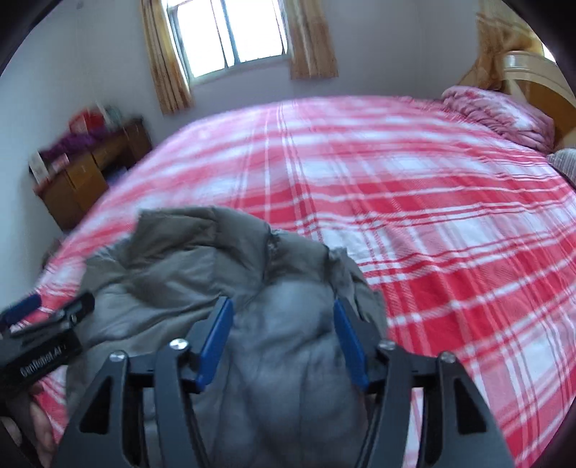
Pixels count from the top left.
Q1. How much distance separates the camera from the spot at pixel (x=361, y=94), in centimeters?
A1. 152.9 cm from the camera.

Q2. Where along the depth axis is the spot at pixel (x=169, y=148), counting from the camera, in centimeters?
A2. I'd estimate 69.6 cm.

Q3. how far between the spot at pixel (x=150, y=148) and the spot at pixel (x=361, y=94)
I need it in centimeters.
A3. Somewhere around 213.4 cm.

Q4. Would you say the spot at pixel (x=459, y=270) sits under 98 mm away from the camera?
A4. no

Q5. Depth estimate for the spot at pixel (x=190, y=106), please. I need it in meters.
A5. About 1.630 m from the camera.

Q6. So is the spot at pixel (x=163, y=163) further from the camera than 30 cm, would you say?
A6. yes

